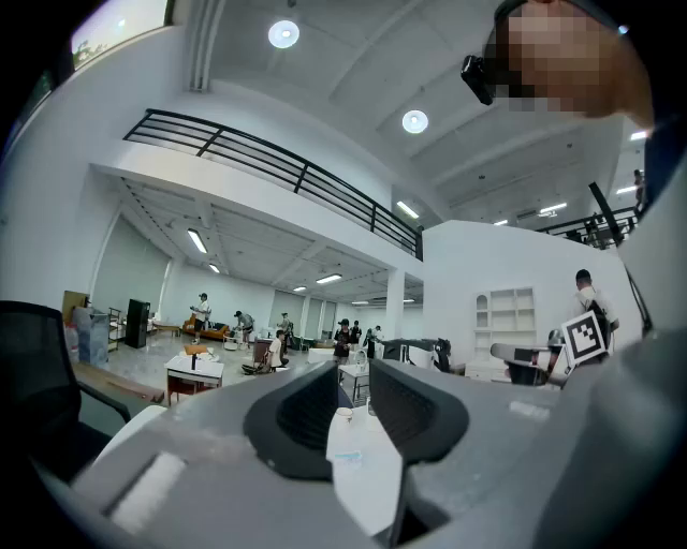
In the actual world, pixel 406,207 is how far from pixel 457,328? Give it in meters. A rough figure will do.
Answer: 4.21
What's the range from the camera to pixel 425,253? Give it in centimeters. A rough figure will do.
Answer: 352
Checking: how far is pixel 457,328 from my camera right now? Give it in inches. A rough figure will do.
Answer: 102
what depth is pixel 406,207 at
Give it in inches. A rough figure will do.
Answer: 201
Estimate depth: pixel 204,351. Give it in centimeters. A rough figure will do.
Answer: 272
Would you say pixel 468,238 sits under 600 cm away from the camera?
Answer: Yes
